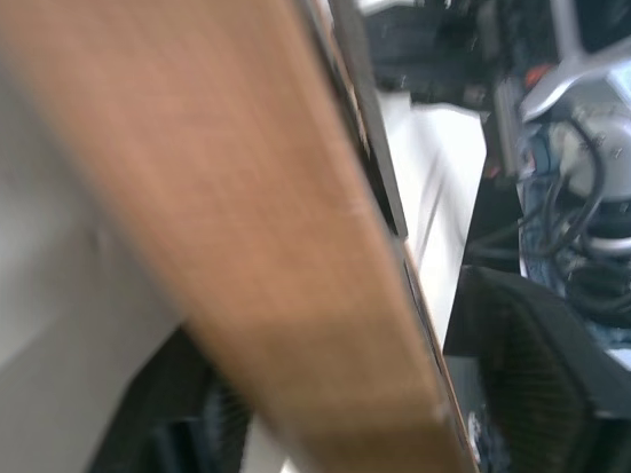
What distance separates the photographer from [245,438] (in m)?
0.075

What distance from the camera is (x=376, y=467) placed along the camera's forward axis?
0.070 m

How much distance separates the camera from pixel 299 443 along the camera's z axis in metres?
0.068

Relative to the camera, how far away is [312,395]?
6.4 cm

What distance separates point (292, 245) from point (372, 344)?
17 millimetres

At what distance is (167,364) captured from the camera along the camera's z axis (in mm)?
68

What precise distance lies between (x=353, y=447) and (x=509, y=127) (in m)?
0.152

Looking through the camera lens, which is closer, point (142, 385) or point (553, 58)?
point (142, 385)

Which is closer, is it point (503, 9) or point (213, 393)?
point (213, 393)

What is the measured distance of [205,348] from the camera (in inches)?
2.55

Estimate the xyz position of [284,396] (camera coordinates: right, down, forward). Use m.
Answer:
(-0.004, 0.023, 0.065)

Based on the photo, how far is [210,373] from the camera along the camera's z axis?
65 millimetres

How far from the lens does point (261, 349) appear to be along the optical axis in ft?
0.203

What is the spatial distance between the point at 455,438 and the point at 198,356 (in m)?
0.042

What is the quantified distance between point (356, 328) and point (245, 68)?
0.036 meters

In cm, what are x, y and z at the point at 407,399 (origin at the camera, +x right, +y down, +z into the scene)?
(1.3, 2.3, 6.4)

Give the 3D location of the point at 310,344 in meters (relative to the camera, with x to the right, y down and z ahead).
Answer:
(-0.001, 0.015, 0.061)

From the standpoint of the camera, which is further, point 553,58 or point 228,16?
point 553,58

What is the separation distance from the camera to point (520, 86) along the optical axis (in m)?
0.175

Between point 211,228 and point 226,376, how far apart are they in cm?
2.2
